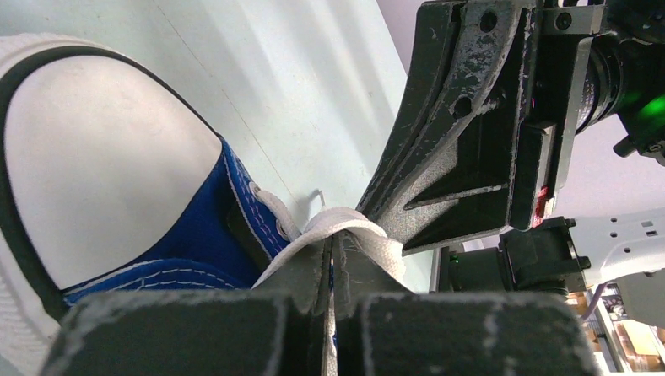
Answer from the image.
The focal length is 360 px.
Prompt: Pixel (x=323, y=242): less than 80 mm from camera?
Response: no

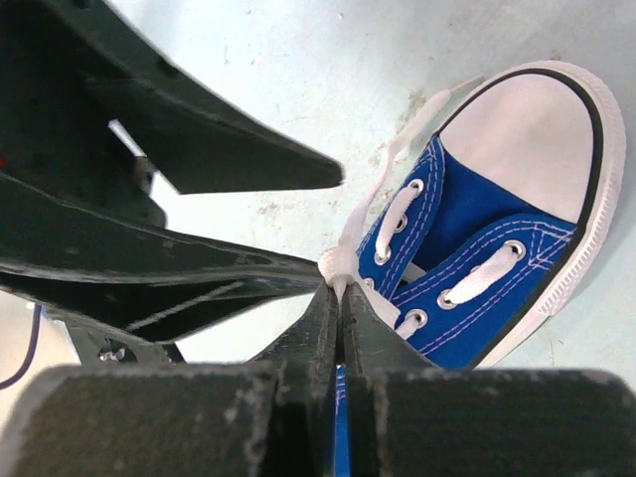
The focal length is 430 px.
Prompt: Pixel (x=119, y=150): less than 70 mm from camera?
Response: no

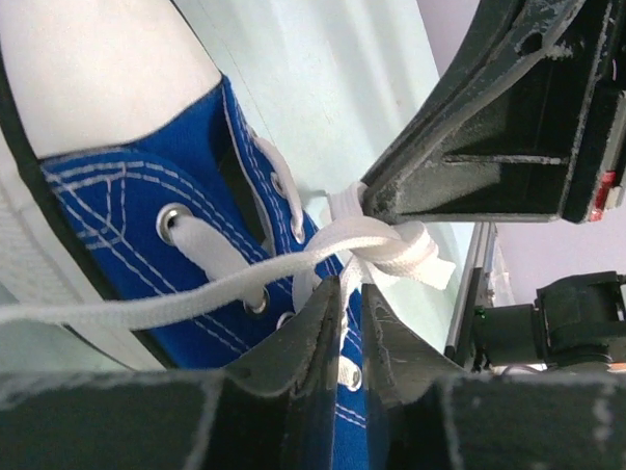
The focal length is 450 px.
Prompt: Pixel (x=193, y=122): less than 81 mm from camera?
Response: no

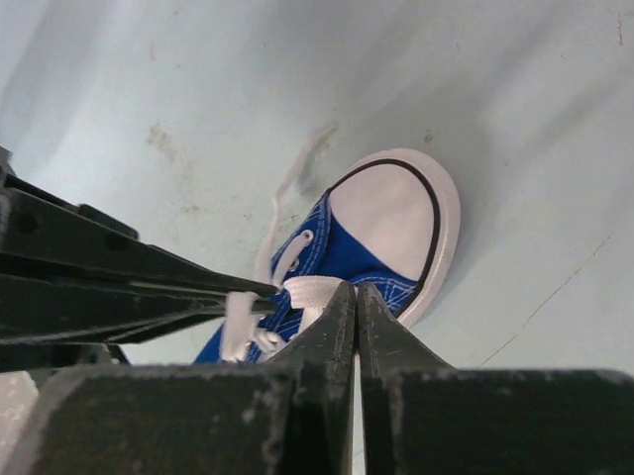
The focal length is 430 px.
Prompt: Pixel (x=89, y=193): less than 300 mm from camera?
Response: no

